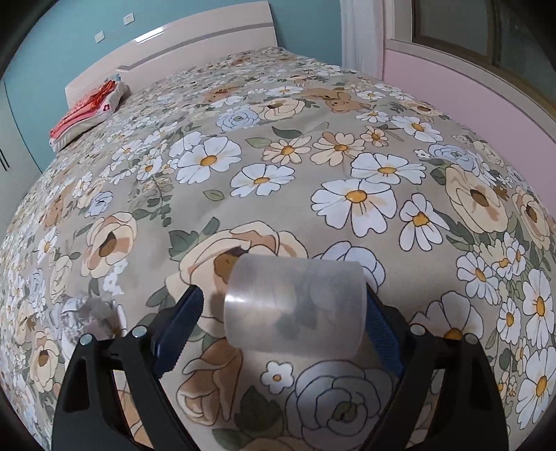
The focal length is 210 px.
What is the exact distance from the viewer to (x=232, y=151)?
233mm

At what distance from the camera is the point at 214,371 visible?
3.71 inches

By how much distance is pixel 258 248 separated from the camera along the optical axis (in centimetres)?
14.0

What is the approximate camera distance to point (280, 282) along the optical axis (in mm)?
86

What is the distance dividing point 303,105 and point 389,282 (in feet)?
0.996

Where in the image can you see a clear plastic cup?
(295, 309)

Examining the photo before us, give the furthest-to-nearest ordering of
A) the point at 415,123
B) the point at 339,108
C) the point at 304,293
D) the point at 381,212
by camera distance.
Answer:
the point at 339,108 → the point at 415,123 → the point at 381,212 → the point at 304,293

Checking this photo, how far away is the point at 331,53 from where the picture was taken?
123.6 cm

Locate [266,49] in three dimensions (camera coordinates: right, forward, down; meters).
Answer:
(-0.099, 1.093, -1.289)

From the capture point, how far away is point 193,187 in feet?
0.661

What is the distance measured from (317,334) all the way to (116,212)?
25.0 centimetres

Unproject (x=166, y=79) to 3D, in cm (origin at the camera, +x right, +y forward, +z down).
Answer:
(-77.2, 101.2, -102.3)

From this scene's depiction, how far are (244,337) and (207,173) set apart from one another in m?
0.181

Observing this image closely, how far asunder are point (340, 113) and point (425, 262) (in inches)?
9.69

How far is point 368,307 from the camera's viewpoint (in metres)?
0.087

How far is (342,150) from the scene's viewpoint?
0.673ft

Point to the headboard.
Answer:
(167,52)

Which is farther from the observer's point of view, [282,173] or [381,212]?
[282,173]

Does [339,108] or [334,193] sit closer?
[334,193]
